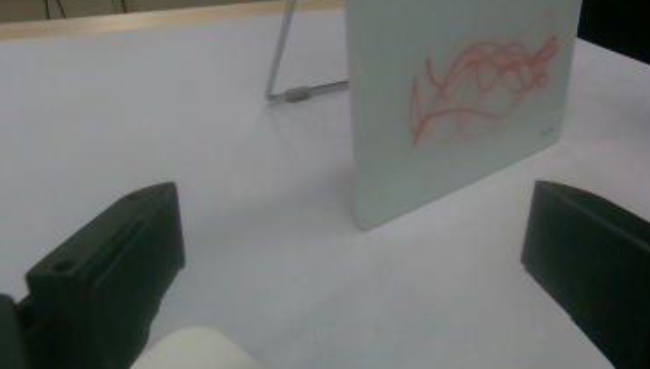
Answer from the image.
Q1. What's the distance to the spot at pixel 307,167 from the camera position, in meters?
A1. 0.256 meters.

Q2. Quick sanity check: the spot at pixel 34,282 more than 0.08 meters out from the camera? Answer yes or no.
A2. No.

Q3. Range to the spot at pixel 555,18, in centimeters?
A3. 26.6 centimeters.

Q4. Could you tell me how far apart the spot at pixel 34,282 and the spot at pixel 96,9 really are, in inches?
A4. 58.9 inches.

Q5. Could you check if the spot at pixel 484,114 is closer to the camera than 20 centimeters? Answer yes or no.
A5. No.

